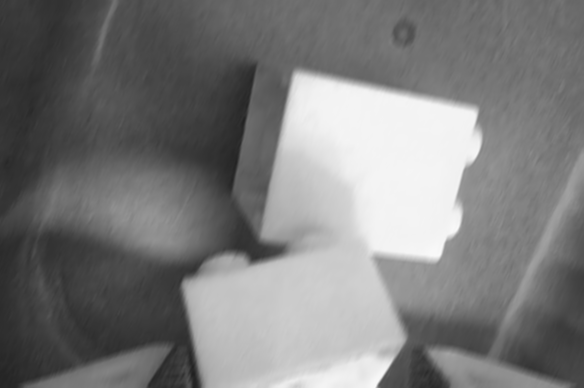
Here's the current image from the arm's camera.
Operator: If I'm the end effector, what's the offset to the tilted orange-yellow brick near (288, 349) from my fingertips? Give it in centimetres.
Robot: Approximately 0.2 centimetres left, 0.9 centimetres up and 0.3 centimetres back.
